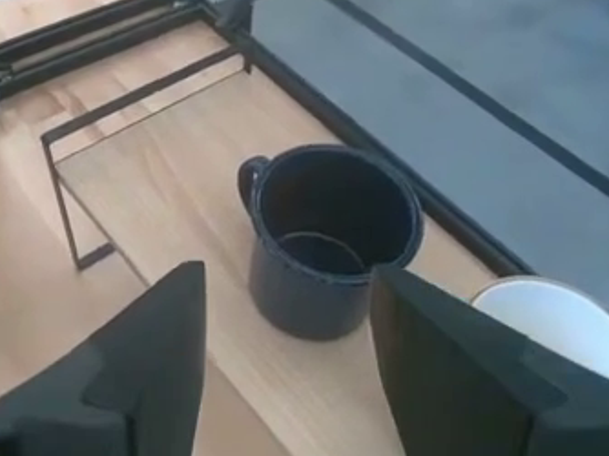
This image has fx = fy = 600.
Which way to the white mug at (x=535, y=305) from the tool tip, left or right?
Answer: Right.
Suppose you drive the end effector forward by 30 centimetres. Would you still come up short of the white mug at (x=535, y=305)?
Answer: Nope.
